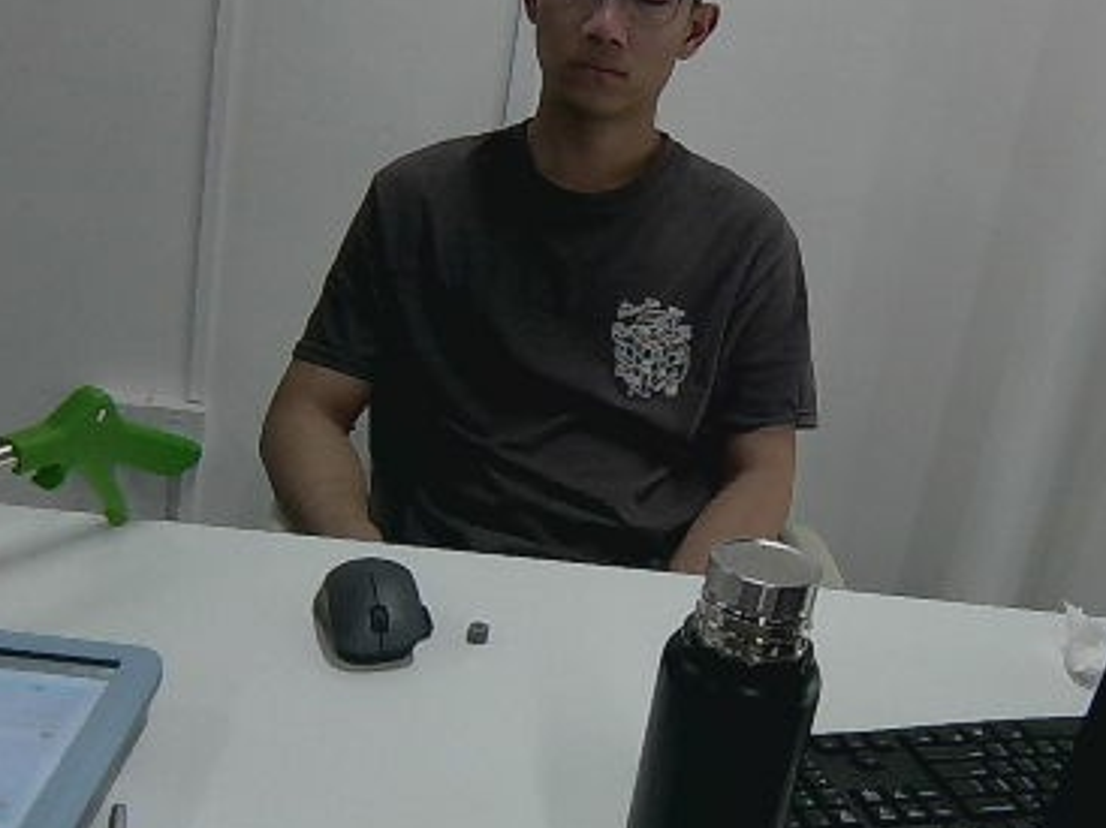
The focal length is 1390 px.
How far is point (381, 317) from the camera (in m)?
1.40
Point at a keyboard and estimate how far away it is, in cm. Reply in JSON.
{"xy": [932, 805], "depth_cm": 81.9}
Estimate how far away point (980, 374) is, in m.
2.41
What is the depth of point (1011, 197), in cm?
233.9
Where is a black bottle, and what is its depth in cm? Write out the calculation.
Pixel: (739, 681)
Edges: (640, 769), (784, 804)
Size in pixels = sqrt((784 - 640)^2 + (804 - 769)^2) = 148 px
Real size: about 6.4 cm
Distance from the camera = focal length * real size / size in pixels = 1390 * 6.4 / 148 = 60.1 cm
